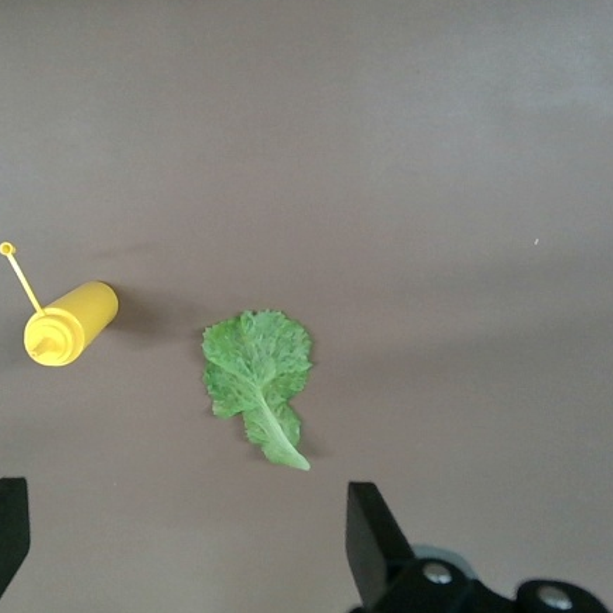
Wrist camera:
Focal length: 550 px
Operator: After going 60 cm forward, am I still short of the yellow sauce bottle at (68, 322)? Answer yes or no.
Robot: No
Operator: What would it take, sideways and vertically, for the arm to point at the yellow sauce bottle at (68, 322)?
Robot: 11.0 cm left, 1.0 cm up
